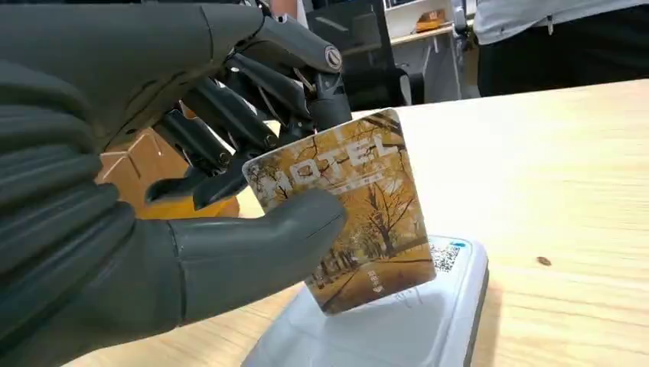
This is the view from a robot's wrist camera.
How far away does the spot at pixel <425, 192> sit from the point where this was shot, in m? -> I'd estimate 0.295 m.
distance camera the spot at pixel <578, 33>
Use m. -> Close to 0.575 m.
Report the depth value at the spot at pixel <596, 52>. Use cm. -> Its depth is about 57.6 cm.
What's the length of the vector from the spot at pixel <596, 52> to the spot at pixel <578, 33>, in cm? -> Around 4.7 cm, point to point.
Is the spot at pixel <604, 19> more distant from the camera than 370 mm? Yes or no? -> yes
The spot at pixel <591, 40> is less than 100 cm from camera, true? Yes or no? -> yes
